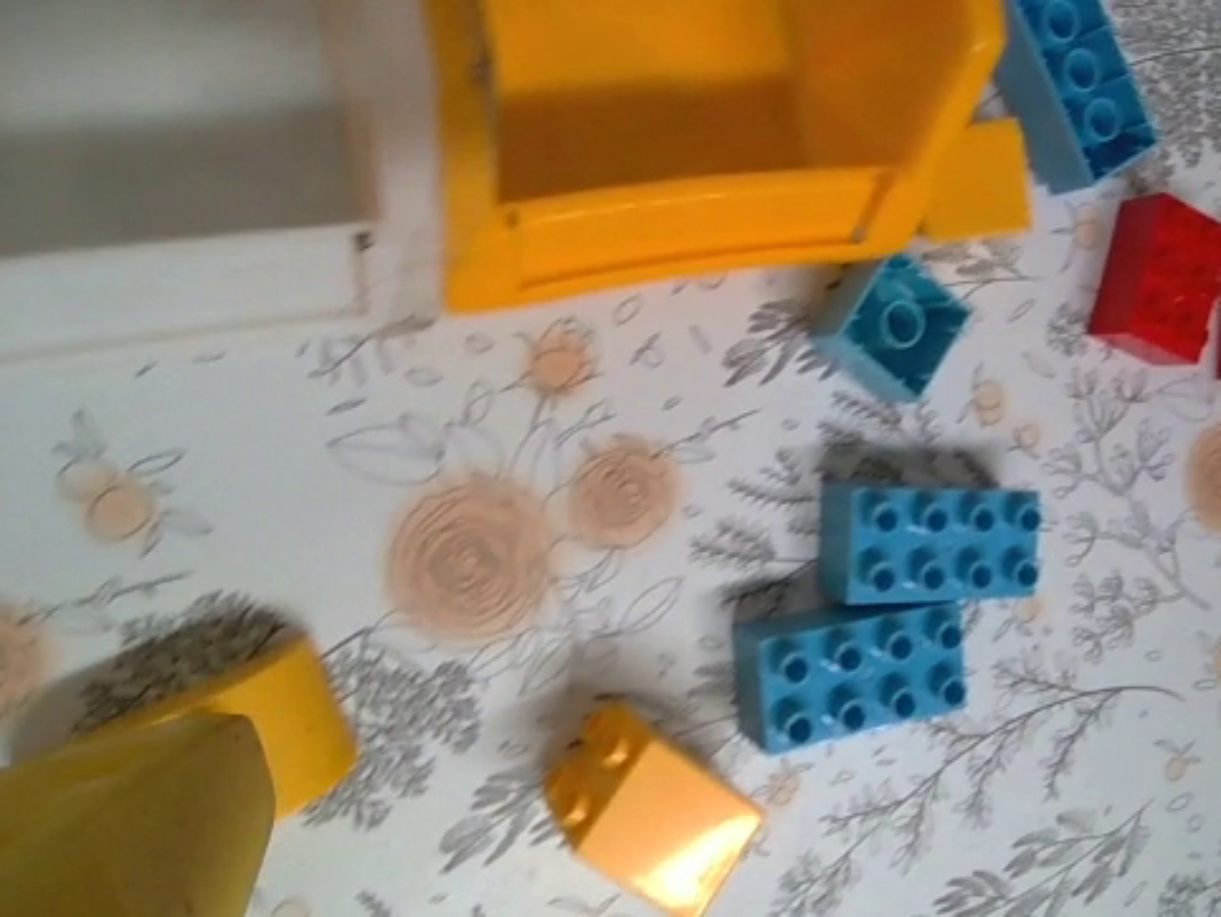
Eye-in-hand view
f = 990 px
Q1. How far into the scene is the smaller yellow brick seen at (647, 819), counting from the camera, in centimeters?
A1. 23.2cm

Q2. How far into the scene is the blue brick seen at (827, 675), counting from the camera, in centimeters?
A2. 26.4cm

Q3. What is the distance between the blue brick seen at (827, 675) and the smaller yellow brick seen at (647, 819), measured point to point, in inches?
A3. 2.4in

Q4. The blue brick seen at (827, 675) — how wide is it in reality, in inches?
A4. 1.3in

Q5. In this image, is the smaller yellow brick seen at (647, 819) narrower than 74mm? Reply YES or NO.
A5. YES

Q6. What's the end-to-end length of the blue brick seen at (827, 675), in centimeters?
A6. 6.5cm

